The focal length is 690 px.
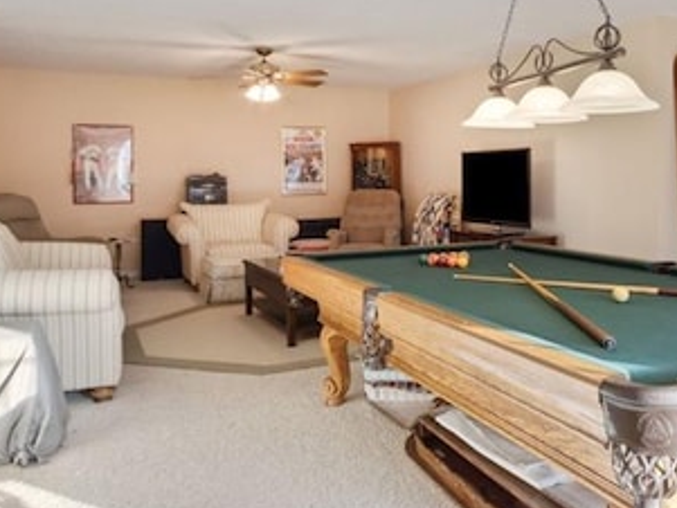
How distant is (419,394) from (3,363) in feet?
5.80

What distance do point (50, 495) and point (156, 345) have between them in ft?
7.48

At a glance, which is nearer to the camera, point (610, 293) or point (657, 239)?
point (610, 293)

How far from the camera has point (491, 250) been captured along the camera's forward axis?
3.81 m

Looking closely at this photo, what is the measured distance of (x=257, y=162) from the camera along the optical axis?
839 cm

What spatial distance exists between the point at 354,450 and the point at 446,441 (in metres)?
0.51

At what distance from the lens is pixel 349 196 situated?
7.96 meters

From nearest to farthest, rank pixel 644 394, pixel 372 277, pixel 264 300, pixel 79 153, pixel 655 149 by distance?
1. pixel 644 394
2. pixel 372 277
3. pixel 655 149
4. pixel 264 300
5. pixel 79 153

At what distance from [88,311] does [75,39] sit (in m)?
2.93

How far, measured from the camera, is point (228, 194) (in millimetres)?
8307

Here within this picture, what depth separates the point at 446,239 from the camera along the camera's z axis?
677 centimetres

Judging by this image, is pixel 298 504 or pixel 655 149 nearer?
pixel 298 504

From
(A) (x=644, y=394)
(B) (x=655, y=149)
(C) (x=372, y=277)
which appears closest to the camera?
(A) (x=644, y=394)

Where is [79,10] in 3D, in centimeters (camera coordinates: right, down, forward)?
(-170, -166, 488)

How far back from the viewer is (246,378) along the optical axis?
4.25 m

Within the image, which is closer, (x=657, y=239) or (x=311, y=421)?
(x=311, y=421)

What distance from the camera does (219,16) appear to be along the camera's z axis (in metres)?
4.92

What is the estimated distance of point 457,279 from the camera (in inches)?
113

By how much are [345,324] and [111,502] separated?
1047 mm

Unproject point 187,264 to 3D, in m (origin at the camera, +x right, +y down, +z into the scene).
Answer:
(-1.47, 0.07, 7.53)

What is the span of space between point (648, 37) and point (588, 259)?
2298 millimetres

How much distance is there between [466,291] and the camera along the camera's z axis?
102 inches

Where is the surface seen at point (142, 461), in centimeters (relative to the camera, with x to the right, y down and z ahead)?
(-76, 83, 315)
